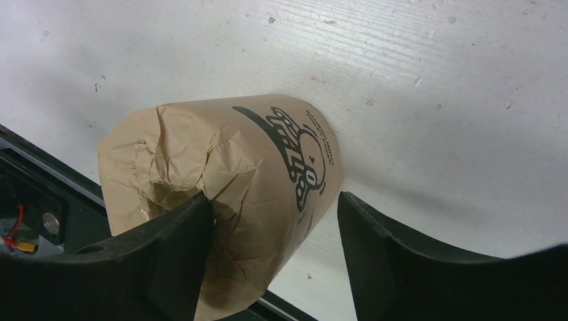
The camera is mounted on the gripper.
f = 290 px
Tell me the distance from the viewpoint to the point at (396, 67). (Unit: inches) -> approximately 7.5 in
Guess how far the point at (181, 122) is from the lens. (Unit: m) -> approximately 0.125 m
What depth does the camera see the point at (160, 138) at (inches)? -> approximately 4.9 in
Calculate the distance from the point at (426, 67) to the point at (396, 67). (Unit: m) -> approximately 0.018 m
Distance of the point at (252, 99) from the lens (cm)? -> approximately 18.0 cm
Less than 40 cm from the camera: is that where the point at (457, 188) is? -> yes
